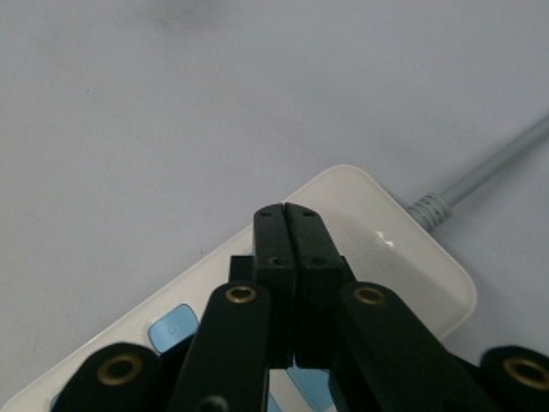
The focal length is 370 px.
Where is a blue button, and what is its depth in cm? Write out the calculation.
Location: (175, 325)
Edges: (151, 341), (194, 314)
Apparent size = √((194 - 151)² + (341 - 314)²) = 51 px
Physical size ≈ 1.8 cm
Depth = focal length · physical size / apparent size = 370 · 1.8 / 51 = 13.1 cm
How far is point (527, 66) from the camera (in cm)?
17.3
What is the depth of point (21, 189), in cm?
20.7
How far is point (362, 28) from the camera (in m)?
0.201
